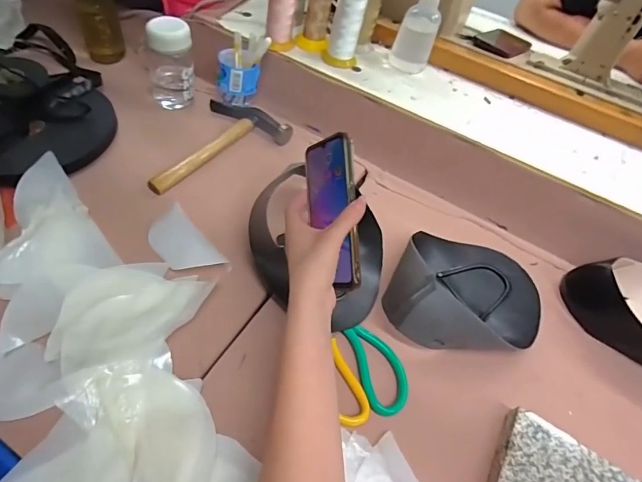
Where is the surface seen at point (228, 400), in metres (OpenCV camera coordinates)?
(-0.093, 0.160, 0.411)

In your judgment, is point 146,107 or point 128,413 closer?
point 128,413

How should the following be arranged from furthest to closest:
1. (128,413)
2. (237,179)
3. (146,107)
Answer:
(146,107) → (237,179) → (128,413)

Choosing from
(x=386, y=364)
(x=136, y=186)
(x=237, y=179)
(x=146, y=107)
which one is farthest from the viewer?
(x=146, y=107)

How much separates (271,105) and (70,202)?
0.38 m

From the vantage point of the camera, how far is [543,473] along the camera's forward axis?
41.1cm

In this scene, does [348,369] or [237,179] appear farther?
[237,179]

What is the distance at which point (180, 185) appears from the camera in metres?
0.58

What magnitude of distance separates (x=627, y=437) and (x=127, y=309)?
562 mm

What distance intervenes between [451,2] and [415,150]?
31.3 centimetres

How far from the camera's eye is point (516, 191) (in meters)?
0.63

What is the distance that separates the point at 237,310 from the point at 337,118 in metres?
0.38

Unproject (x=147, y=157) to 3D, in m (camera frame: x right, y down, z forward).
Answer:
(-0.253, -0.122, 0.584)

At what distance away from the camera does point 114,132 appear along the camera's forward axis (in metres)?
0.60

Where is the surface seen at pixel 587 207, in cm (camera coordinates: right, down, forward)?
(35.6, -4.6, 60.1)

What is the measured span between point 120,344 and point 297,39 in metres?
0.59

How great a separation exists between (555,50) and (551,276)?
548 millimetres

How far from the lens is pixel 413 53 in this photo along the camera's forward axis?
0.74 metres

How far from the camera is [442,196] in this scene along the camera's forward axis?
675 mm

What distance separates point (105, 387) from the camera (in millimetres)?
382

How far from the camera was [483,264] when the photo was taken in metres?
0.61

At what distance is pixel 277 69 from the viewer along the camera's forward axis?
0.72 m
